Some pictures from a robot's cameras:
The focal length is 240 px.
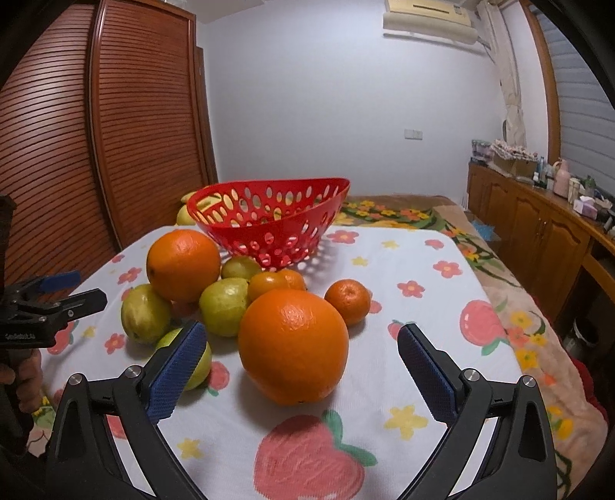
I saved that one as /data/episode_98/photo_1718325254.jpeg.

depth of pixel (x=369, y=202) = 138.8 cm
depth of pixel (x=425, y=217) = 117.2 cm
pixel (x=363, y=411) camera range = 14.8 cm
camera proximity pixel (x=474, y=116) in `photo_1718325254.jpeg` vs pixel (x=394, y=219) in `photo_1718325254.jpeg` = pixel (x=394, y=219) in `photo_1718325254.jpeg`
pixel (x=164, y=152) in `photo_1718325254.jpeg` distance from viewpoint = 95.8 cm
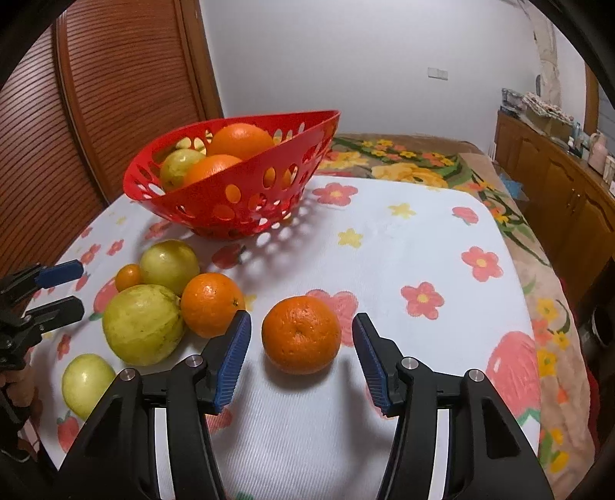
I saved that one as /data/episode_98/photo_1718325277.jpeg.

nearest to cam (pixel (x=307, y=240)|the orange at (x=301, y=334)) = the orange at (x=301, y=334)
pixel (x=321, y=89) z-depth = 163.6 cm
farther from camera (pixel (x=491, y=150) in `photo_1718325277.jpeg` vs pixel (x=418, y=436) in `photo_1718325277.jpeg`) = pixel (x=491, y=150) in `photo_1718325277.jpeg`
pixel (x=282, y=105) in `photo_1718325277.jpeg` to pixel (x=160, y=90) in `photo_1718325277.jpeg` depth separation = 106.9 cm
